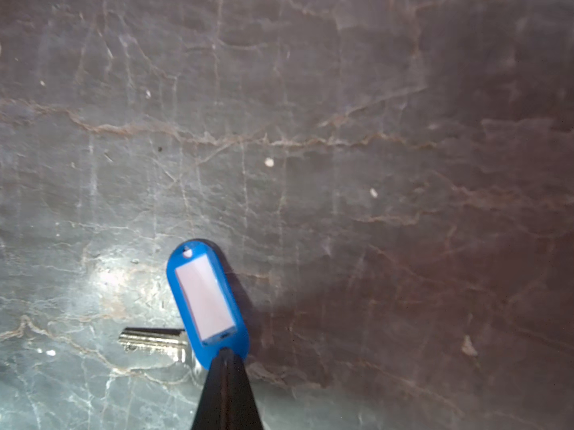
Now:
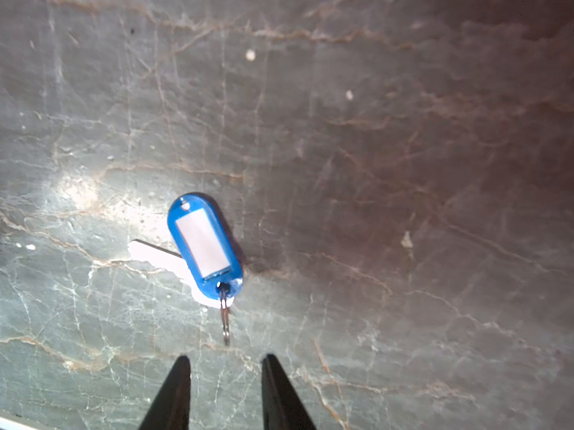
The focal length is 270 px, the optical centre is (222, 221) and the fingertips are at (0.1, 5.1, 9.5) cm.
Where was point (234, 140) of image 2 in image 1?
[257, 240]
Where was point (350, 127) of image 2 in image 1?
[380, 223]
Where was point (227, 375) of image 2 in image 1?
out of view
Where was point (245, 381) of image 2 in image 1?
out of view
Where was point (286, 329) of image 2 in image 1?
out of view
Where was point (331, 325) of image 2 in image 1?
out of view
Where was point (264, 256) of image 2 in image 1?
[298, 365]
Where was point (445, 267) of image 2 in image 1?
[527, 382]
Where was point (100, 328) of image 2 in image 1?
out of view
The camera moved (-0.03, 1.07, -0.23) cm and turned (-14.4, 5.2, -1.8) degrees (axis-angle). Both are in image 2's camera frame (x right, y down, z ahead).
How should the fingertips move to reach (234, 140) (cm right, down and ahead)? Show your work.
In image 1: (257, 240)
Lens distortion: small, but non-square pixels can throw off triangulation
Depth ≈ 10.6 cm
Right of the camera ≈ 0.5 cm
Down from the camera ≈ -3.0 cm
From the fingertips = (right, down, depth) - fingertips = (0.5, -3.0, 10.6) - (0.1, 5.1, 9.5) = (0.4, -8.1, 1.1) cm
Between the fingers? no
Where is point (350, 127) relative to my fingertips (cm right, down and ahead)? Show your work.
In image 1: (380, 223)
Lens distortion: small, but non-square pixels can throw off triangulation
Depth ≈ 10.2 cm
Right of the camera ≈ 4.9 cm
Down from the camera ≈ -3.3 cm
From the fingertips = (right, down, depth) - fingertips = (4.9, -3.3, 10.2) - (0.1, 5.1, 9.5) = (4.8, -8.4, 0.7) cm
Between the fingers? no
